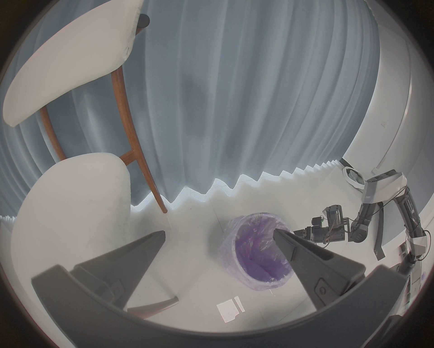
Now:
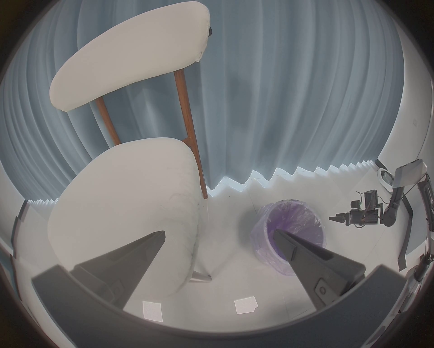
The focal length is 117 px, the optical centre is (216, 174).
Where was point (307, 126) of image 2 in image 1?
[271, 131]
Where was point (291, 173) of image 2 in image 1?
[257, 179]
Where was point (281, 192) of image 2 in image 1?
[247, 199]
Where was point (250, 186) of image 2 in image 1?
[213, 195]
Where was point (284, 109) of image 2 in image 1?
[245, 114]
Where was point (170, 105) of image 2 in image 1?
[115, 112]
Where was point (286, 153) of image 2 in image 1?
[250, 159]
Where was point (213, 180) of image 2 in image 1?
[171, 192]
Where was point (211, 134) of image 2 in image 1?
[162, 144]
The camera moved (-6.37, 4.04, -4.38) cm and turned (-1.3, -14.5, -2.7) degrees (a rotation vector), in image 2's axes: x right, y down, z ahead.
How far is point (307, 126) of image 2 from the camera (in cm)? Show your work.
Same point in image 1: (271, 131)
Lens distortion: too large to triangulate
Estimated depth ≈ 52.7 cm
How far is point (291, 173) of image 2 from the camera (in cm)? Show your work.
Same point in image 1: (257, 179)
Lens distortion: too large to triangulate
Estimated depth ≈ 77.3 cm
